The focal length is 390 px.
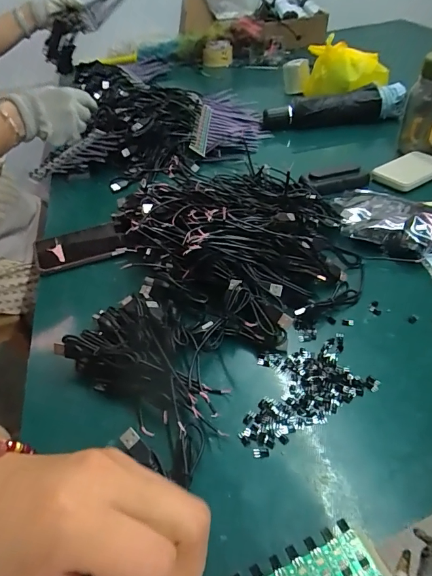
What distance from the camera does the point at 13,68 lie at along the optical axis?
998 mm

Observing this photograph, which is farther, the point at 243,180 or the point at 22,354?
the point at 22,354

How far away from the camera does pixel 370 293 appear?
43.6 centimetres

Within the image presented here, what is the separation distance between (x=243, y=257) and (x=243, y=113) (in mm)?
539

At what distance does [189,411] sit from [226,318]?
0.328ft

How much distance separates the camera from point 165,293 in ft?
1.419

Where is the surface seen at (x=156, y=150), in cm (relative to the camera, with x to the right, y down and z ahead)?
(-10.6, -24.4, 69.8)

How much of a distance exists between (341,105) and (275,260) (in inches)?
19.56

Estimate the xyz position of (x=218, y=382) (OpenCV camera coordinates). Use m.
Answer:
(0.002, 0.089, 0.365)

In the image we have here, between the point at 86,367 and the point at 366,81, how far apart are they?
29.92 inches

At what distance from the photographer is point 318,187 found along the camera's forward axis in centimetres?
60.0

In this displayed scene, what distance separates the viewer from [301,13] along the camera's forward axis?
1224mm

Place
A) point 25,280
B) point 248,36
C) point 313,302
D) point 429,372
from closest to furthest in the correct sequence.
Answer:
point 429,372
point 313,302
point 25,280
point 248,36

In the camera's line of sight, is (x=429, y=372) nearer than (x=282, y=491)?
No

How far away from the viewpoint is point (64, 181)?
2.303 feet

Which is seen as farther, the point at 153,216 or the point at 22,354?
the point at 22,354

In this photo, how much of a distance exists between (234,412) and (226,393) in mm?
21

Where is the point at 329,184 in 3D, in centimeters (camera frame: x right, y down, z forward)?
(17.4, -15.8, 60.1)

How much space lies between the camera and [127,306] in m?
0.405

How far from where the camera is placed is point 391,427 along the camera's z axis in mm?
326

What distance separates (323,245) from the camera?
45.7cm

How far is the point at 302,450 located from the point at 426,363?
15.7cm

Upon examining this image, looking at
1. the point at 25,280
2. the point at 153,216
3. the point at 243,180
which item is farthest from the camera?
the point at 25,280
